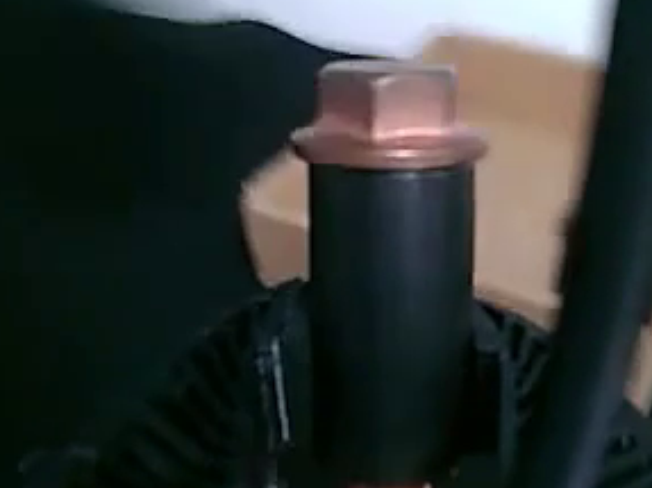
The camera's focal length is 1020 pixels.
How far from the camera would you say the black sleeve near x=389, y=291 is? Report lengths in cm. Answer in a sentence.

The black sleeve near x=389, y=291 lies at roughly 11.6 centimeters from the camera.

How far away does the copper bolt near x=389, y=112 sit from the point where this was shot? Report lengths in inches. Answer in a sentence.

The copper bolt near x=389, y=112 sits 4.4 inches from the camera.

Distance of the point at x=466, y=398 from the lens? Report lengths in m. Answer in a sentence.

The point at x=466, y=398 is at a depth of 0.124 meters.

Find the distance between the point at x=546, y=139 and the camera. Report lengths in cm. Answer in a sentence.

From the viewpoint of this photo, the point at x=546, y=139 is 46.1 centimeters away.

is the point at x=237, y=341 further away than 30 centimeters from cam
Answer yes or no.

No.

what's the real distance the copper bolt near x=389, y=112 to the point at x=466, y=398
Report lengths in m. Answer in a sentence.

A straight line from the copper bolt near x=389, y=112 to the point at x=466, y=398 would be 0.037 meters long.

